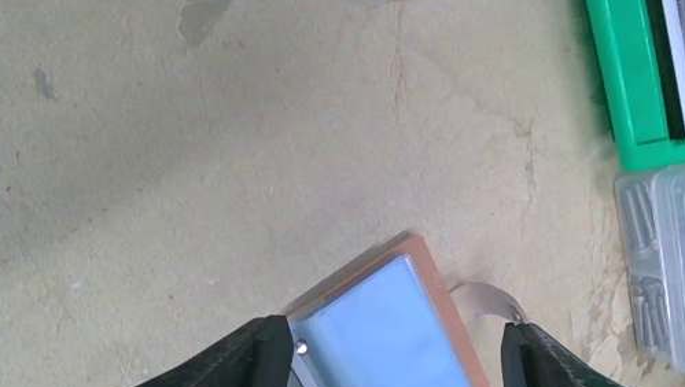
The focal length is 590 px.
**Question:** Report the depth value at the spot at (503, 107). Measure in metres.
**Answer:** Maybe 0.320m.

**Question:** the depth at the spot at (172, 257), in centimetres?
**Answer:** It's about 25.0cm away.

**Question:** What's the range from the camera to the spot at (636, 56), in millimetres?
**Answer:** The spot at (636, 56) sits about 305mm away.

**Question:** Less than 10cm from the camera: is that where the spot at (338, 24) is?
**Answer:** No.

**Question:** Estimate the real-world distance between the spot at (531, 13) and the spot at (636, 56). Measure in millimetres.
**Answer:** I get 62mm.

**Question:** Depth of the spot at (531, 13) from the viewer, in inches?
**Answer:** Looks like 12.9in.

